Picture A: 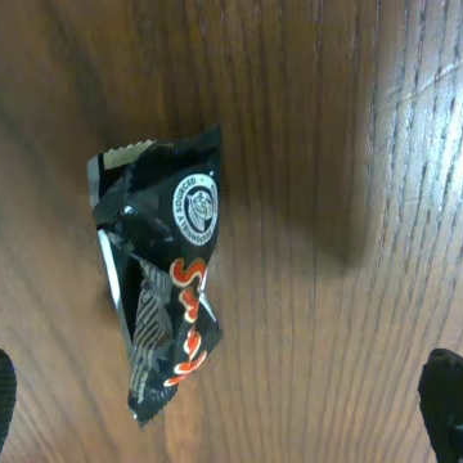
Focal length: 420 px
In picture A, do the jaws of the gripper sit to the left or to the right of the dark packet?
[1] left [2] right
2
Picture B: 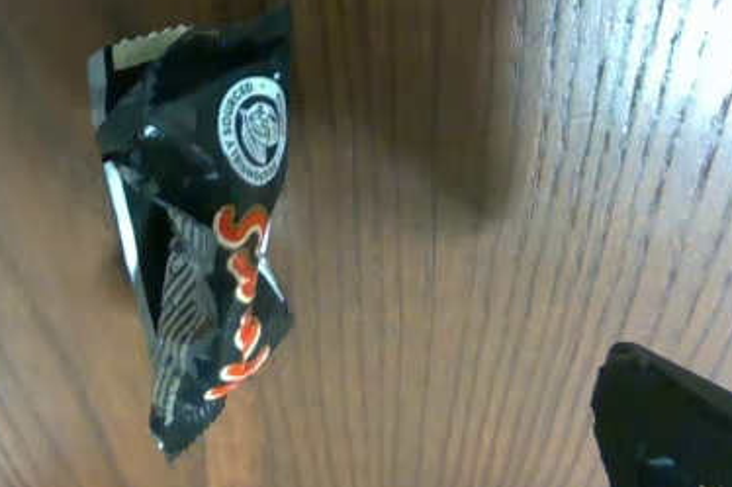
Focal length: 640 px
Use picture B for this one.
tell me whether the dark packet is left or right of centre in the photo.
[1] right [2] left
2
